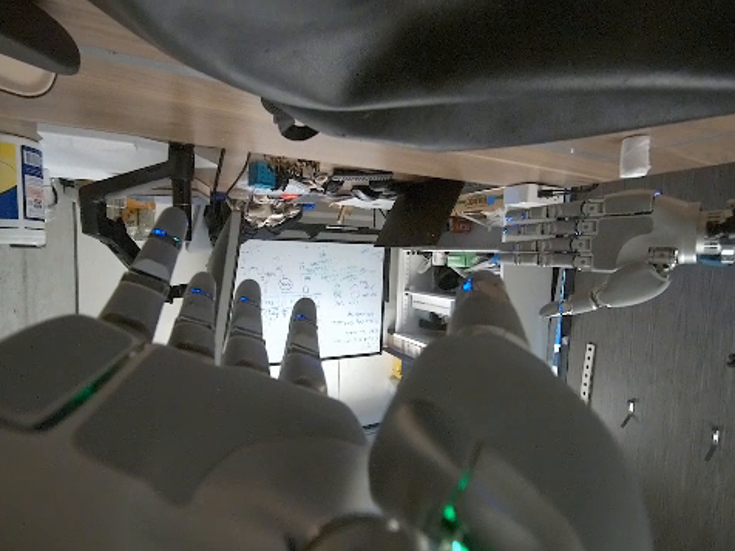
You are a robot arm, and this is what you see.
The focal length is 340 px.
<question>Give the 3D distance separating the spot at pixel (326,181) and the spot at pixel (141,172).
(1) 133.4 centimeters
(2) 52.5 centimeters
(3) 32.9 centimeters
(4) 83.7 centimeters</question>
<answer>2</answer>
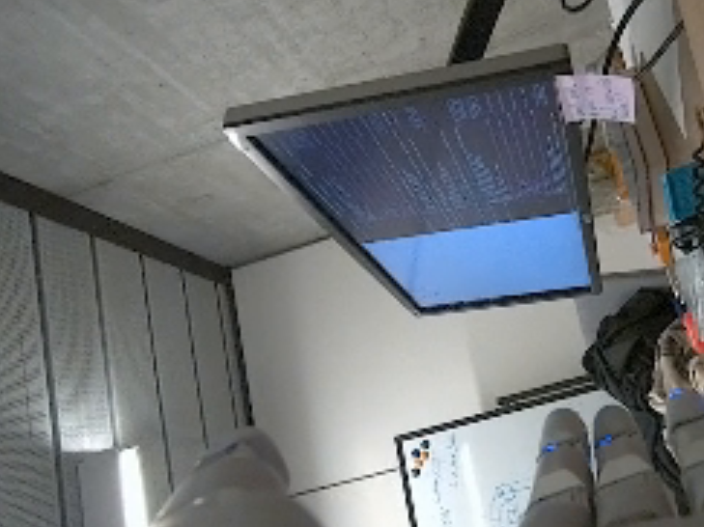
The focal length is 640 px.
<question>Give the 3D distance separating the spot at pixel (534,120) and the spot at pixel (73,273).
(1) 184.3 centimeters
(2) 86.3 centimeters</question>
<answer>1</answer>
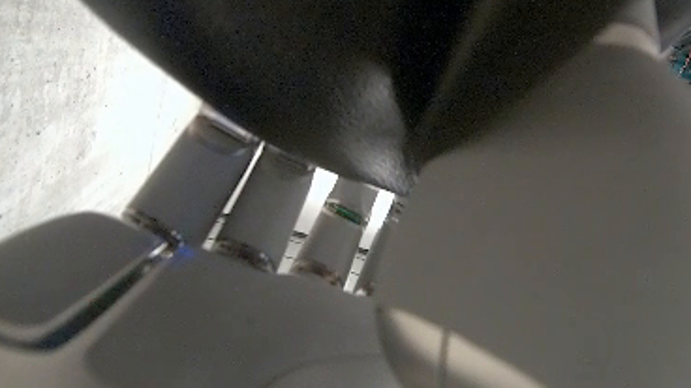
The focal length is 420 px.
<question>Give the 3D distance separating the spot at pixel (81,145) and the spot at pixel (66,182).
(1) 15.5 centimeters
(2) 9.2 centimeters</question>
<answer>2</answer>
